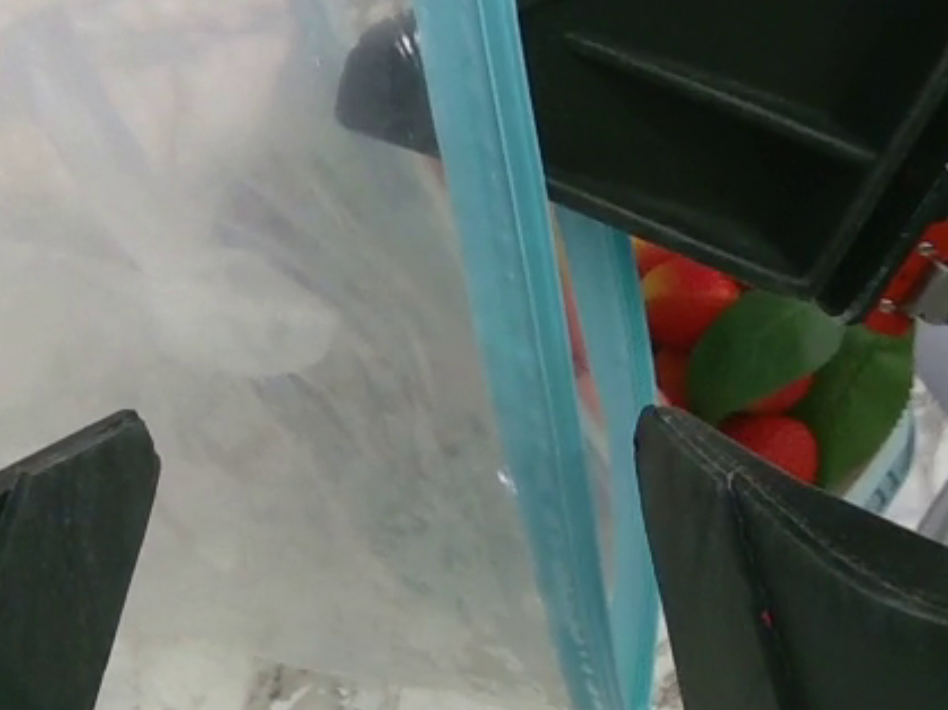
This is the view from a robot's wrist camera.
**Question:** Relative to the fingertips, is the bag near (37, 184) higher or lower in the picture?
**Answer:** higher

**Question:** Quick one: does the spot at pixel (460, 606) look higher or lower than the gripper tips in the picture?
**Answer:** lower

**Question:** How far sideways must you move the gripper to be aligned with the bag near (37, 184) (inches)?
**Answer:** left by 6.6

